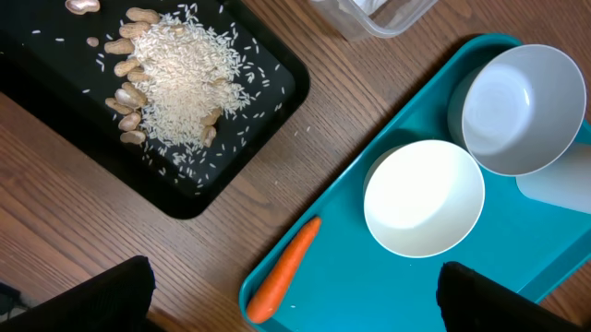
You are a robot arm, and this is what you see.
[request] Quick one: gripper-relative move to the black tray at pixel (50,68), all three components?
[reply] 22.8 cm left / 3.3 cm up / 21.6 cm forward
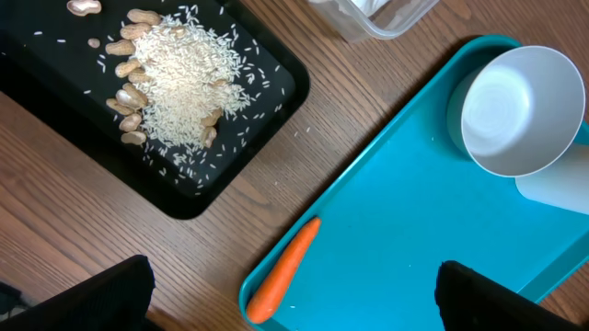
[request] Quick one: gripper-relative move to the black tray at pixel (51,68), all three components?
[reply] 22.7 cm left / 3.2 cm up / 21.7 cm forward
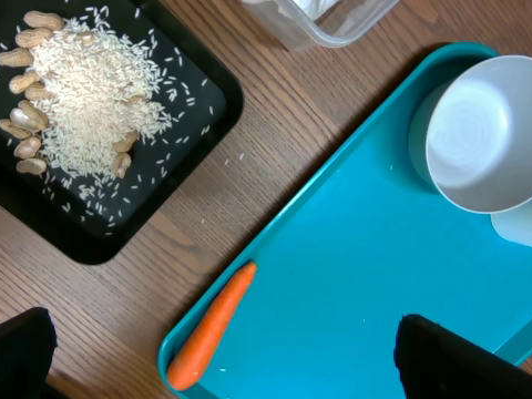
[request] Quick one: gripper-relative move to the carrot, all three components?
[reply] 3.3 cm left / 20.2 cm down / 15.2 cm forward
